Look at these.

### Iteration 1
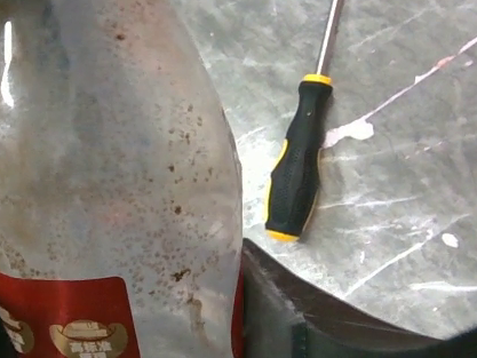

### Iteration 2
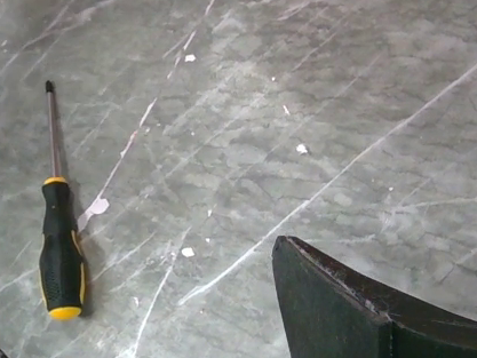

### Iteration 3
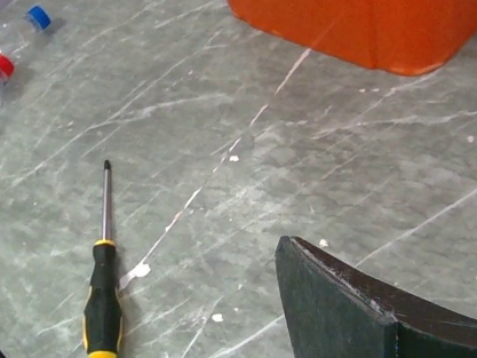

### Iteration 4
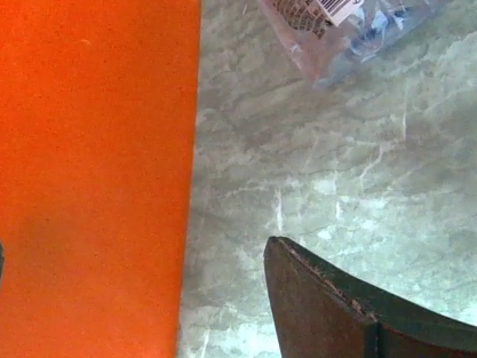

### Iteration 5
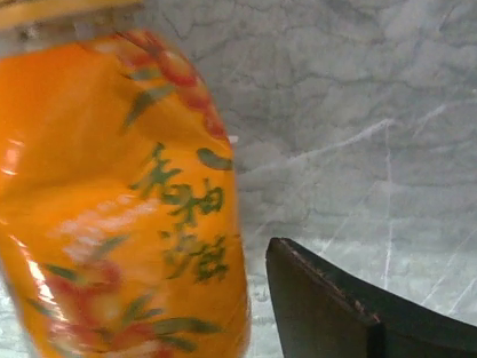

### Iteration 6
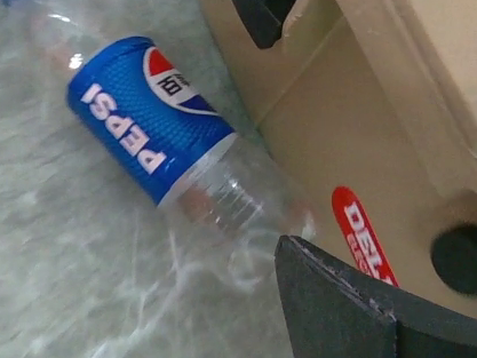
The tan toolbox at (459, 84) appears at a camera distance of 134 millimeters.
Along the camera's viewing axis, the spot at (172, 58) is 316 millimeters out.
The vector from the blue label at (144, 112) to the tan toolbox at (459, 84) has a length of 146 millimeters.
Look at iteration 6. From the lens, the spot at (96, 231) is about 269 millimeters away.
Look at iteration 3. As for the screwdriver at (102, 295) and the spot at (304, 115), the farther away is the spot at (304, 115).
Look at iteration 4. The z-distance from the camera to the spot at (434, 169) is 185 millimeters.
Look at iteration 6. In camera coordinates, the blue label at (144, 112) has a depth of 240 millimeters.
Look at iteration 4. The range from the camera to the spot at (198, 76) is 236 millimeters.
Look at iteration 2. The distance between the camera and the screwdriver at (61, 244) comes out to 320 millimeters.
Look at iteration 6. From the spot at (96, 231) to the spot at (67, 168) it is 41 millimeters.
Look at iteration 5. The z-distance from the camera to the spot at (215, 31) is 142 millimeters.
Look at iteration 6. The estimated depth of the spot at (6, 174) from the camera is 264 millimeters.
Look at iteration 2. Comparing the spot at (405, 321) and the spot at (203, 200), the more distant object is the spot at (203, 200).
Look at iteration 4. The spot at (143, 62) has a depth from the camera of 199 millimeters.
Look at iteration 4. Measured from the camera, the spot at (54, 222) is 165 millimeters away.
